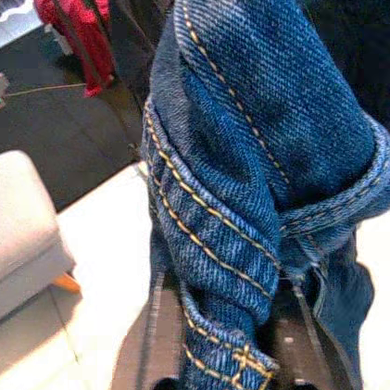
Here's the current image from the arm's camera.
* **depth reading for the spot at pixel (x=187, y=375) (cm):** 6.5
* **the spot at pixel (x=198, y=41) depth from viewpoint (cm):** 7.0
* **the spot at pixel (x=209, y=23) to the spot at pixel (x=183, y=230) straight line (cm):** 3.9
* **the spot at pixel (x=209, y=23) depth (from camera) (cm):** 6.9
* **sensor-to-spot at pixel (x=213, y=78) distance (cm):** 7.2
* **the spot at pixel (x=147, y=147) depth from viewpoint (cm):** 8.2
* **the spot at pixel (x=305, y=337) distance from viewpoint (cm):** 6.9
